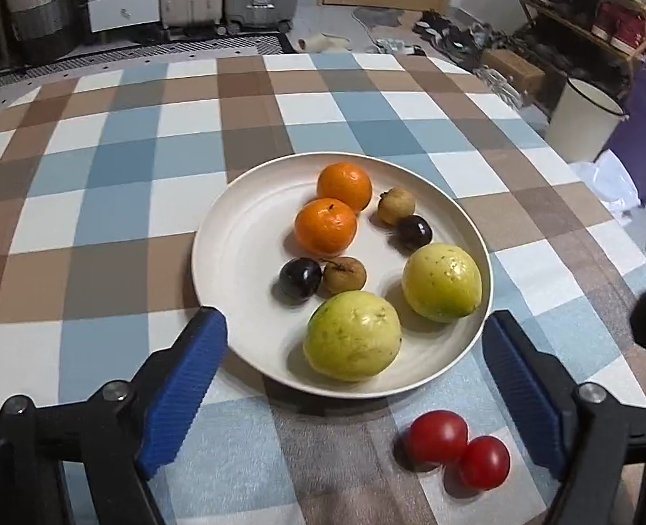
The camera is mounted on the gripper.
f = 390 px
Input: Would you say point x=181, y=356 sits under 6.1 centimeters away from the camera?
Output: no
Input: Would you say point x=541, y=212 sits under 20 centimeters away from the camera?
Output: no
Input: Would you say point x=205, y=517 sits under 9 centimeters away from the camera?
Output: no
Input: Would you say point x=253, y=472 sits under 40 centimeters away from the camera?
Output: yes
